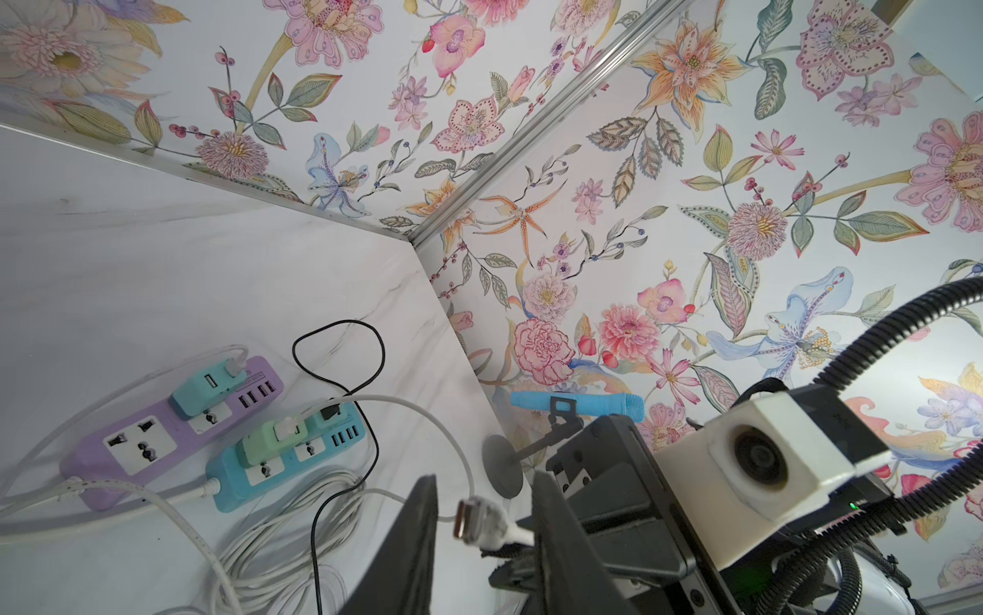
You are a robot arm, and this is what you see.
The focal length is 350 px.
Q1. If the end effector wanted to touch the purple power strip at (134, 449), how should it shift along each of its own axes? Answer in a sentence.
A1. It's 0.274 m to the left, 0.130 m down and 0.128 m forward in the gripper's frame.

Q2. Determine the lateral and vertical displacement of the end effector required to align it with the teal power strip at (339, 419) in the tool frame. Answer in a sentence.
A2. The alignment correction needed for the teal power strip at (339, 419) in the tool frame is 0.159 m to the left and 0.189 m down.

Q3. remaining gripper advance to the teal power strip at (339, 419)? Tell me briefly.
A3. 0.217 m forward.

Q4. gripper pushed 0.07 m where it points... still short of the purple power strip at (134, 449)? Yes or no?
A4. yes

